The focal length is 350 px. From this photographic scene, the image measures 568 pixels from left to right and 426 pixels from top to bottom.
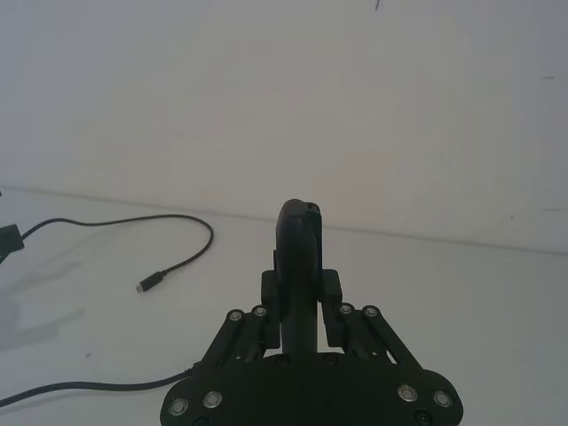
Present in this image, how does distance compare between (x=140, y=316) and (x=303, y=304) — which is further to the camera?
(x=140, y=316)

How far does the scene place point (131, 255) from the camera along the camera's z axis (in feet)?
1.638

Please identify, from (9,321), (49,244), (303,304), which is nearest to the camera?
(303,304)

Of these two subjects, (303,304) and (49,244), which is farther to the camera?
(49,244)

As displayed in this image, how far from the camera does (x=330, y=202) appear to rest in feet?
1.882

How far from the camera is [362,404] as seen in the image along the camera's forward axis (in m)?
0.096

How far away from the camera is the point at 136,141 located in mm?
596

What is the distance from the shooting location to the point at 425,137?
0.485 metres

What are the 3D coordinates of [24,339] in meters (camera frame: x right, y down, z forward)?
(-0.281, 0.136, 0.372)

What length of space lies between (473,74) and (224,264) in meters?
0.407

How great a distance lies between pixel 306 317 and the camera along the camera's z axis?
0.158 meters

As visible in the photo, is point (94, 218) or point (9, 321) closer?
point (9, 321)

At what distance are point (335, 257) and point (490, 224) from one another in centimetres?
24.5

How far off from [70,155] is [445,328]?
0.674m

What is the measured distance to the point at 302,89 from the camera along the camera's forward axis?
49.0 centimetres

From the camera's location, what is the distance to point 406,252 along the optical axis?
0.522m

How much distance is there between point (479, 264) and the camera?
0.503 metres

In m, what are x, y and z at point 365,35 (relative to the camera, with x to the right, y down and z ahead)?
(0.101, -0.226, 0.439)

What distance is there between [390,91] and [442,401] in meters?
0.438

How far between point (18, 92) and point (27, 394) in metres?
0.517

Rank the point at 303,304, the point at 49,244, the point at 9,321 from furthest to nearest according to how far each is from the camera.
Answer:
the point at 49,244 → the point at 9,321 → the point at 303,304

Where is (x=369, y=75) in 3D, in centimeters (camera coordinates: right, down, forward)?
(11.2, -18.2, 46.2)

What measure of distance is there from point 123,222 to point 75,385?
28.7 centimetres
